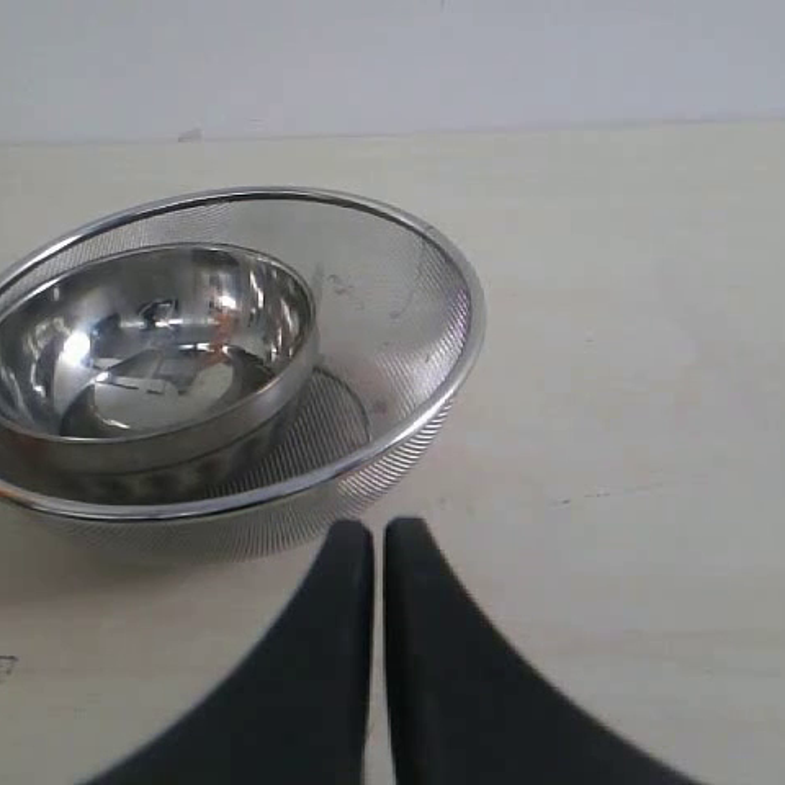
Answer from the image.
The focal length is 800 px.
Q: gripper to the strainer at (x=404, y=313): go left or go right?
A: Right.
Q: What is the depth value of the strainer?
A: Roughly 0.349 m from the viewpoint.
Q: tool tip to the bowl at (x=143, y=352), distance please
A: 0.240 m.
